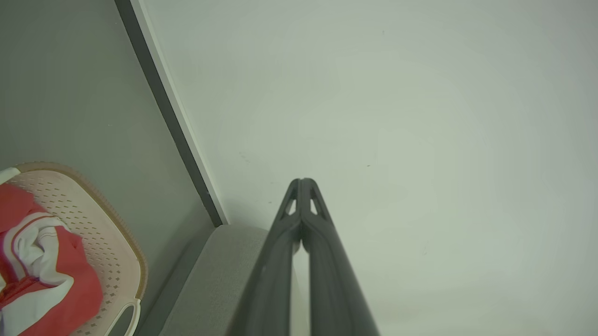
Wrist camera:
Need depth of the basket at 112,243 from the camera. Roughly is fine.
About 35 cm
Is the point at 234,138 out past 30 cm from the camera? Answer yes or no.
Yes
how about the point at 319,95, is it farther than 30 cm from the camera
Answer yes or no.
Yes
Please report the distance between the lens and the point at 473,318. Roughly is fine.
About 100 cm
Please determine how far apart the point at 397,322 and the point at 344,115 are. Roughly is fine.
About 108 cm
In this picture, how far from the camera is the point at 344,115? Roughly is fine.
About 60 cm
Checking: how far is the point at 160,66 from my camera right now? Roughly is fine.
About 55 cm
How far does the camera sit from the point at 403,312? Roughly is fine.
About 104 cm
